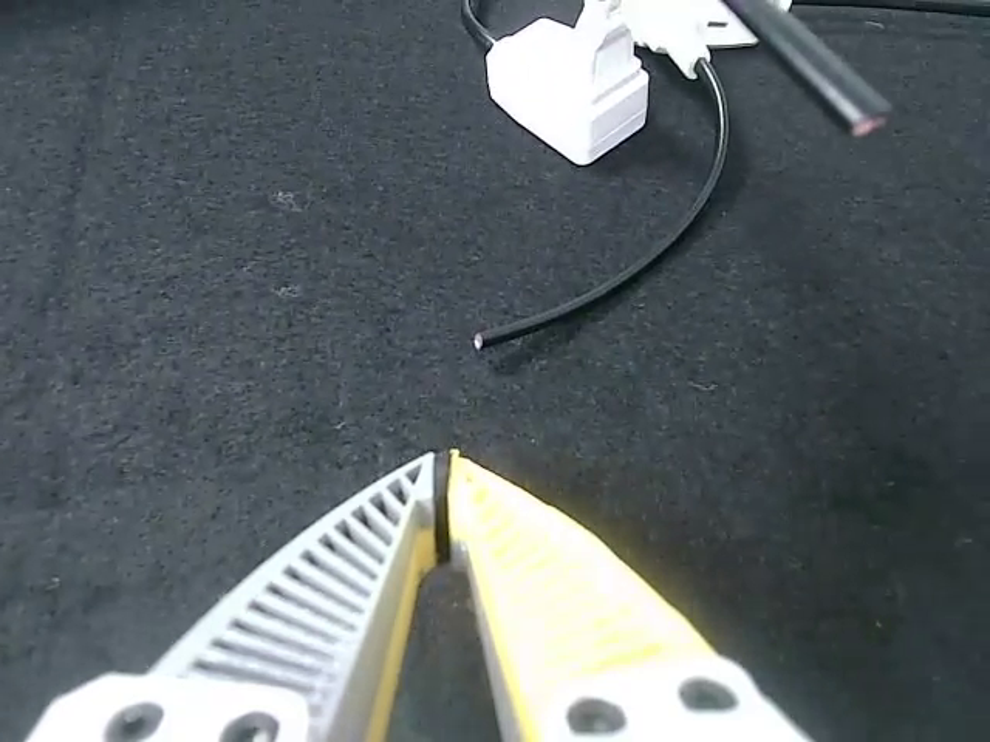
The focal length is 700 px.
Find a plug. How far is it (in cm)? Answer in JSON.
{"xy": [568, 84], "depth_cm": 20.0}
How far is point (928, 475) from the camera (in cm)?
15.4
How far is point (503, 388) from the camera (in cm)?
17.1
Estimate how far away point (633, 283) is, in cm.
18.8
